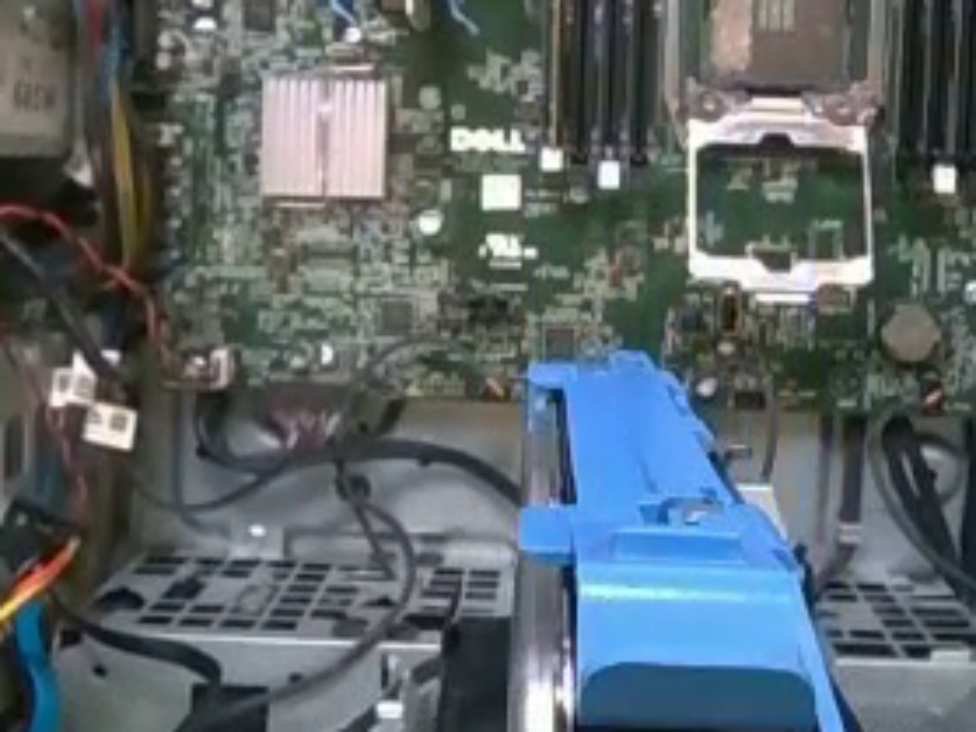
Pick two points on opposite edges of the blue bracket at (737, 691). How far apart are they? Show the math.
Real size ≈ 2.0 cm
Edges: (575, 709), (832, 682)
Size in pixels = √((832 − 575)² + (709 − 682)²) = 258 px
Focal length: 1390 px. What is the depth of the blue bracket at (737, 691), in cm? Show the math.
Depth = focal length × real size / size in pixels = 1390 × 2.0 / 258 = 10.8 cm
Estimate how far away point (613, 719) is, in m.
0.102
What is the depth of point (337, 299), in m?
0.499
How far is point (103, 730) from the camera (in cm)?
42.2
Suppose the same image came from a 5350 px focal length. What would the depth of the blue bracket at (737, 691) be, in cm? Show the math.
Depth = focal length × real size / size in pixels = 5350 × 2.0 / 258 = 41.5 cm
